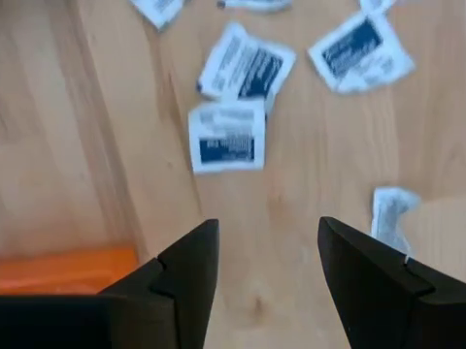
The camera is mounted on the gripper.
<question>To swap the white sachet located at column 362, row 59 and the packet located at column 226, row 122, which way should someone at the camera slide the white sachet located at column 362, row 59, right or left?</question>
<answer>Left.</answer>
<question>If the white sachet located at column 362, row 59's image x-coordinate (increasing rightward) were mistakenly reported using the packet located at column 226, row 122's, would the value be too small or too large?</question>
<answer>Too small.</answer>
